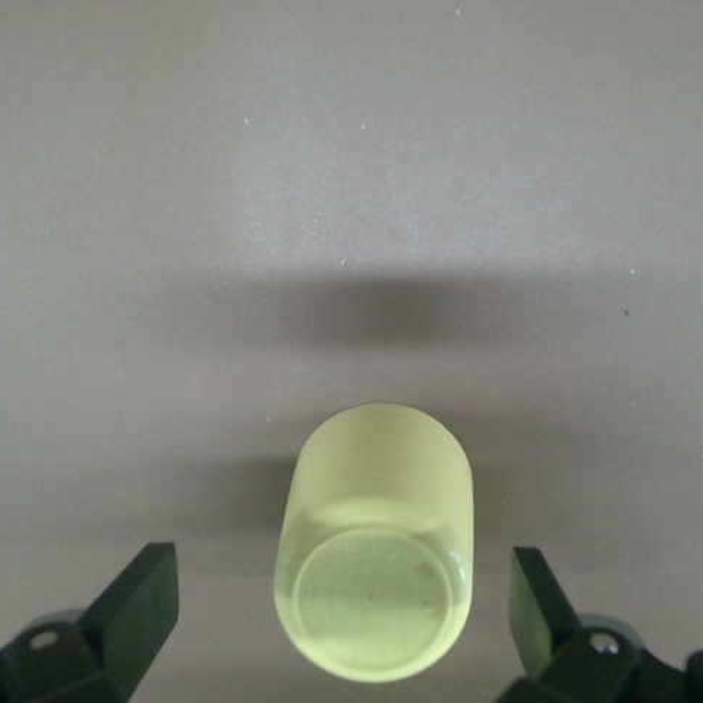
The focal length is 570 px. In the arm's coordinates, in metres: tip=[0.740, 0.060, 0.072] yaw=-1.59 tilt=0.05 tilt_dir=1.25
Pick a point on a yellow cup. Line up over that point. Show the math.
Yellow cup: at (372, 585)
Spot straight below the gripper: (350, 560)
Error right in the picture ≈ 0.007 m
Error up in the picture ≈ -0.004 m
Picture right, in the arm's axes = (cos(yaw), sin(yaw)) = (cos(-1.59), sin(-1.59)) = (-0.019, -1.000)
Picture up, in the arm's axes = (-sin(yaw), cos(yaw)) = (1.000, -0.019)
Move = error right × picture right + error up × picture up = 0.007 × (-0.019, -1.000) + (-0.004) × (1.000, -0.019) = (-0.004, -0.007) m
New position = tip + move = (0.740, 0.060) + (-0.004, -0.007) = (0.736, 0.053) m
Length of the move = √((-0.004)² + (-0.007)²) = 0.008 m
Lined up before the move (within 0.02 m)? 0.008 < 0.02, so yes
